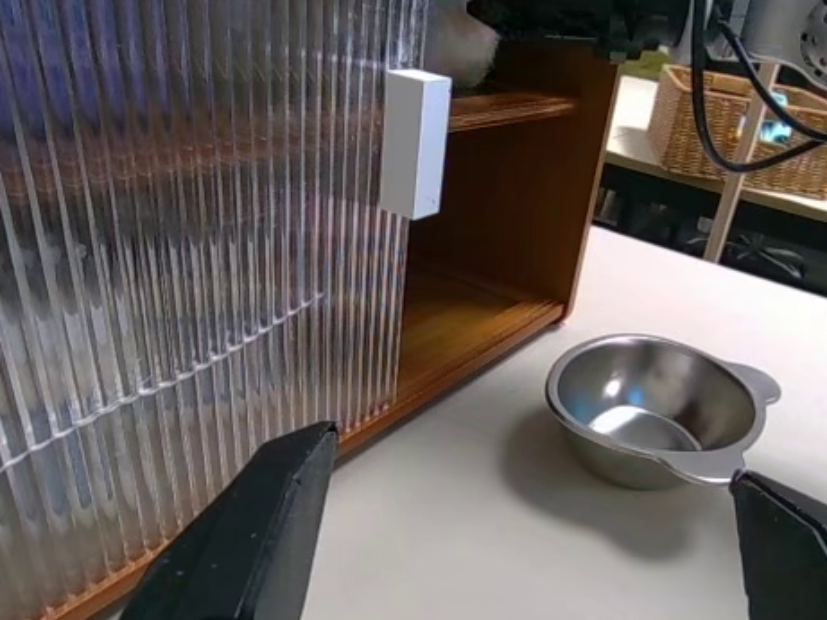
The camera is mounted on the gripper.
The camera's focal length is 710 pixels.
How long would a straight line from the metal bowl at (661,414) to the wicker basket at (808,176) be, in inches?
Around 32.3 inches, point to point.
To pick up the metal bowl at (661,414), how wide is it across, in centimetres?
10.9 centimetres wide.
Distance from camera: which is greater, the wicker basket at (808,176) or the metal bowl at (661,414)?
It would be the wicker basket.
